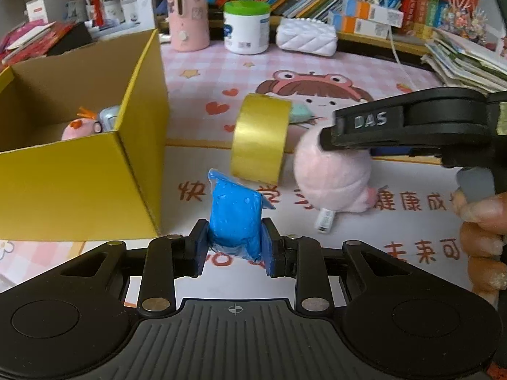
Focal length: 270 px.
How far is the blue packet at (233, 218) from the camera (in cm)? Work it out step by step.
Physical size ≈ 3.9 cm
Endpoints: (226, 253), (241, 184)
Size in the image = sqrt((241 - 226)^2 + (253 - 184)^2) = 71 px
Distance = focal length * physical size / size in the image = 270 * 3.9 / 71 = 14.8 cm
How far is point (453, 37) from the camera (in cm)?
39.9
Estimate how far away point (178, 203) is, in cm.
25.8
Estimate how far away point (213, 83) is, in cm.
43.3
